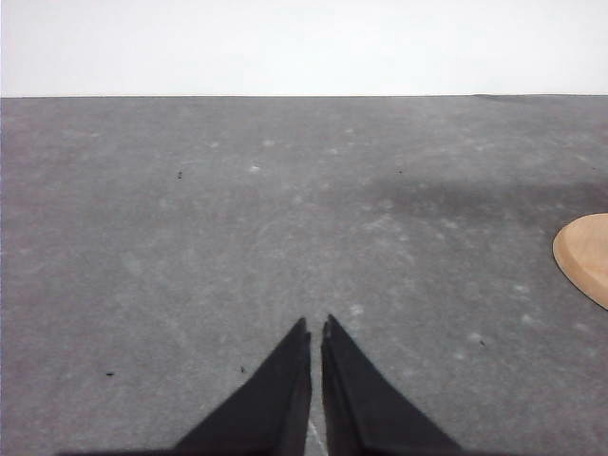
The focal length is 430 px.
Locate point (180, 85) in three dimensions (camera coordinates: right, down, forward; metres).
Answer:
(-0.213, -0.223, 0.679)

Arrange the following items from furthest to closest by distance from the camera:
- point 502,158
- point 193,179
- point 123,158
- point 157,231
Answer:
point 502,158
point 123,158
point 193,179
point 157,231

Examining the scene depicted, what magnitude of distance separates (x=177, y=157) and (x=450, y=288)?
33.7 cm

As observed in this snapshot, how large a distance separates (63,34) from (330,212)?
1.675 ft

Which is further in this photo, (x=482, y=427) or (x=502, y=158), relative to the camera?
(x=502, y=158)

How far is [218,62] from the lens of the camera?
26.24 inches

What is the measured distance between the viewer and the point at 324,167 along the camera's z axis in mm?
484

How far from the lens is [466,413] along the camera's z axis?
230 millimetres

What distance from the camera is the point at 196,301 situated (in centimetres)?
29.6

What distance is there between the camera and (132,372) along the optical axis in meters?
0.246

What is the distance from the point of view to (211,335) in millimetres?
270

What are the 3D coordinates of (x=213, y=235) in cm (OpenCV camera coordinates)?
(-8.7, 0.7, 36.5)

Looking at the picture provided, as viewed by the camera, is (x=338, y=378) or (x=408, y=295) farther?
(x=408, y=295)

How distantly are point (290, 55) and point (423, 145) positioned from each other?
272 mm

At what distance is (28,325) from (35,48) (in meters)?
0.531

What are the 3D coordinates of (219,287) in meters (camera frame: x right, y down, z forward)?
(-0.069, 0.043, 0.309)

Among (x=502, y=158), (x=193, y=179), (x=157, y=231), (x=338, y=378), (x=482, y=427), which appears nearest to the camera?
(x=338, y=378)

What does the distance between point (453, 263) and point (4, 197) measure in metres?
0.410

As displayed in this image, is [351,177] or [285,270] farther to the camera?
[351,177]

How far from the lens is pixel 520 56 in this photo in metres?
0.710

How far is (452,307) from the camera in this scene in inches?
11.77

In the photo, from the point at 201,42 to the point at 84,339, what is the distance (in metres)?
0.518

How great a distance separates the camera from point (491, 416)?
229 mm
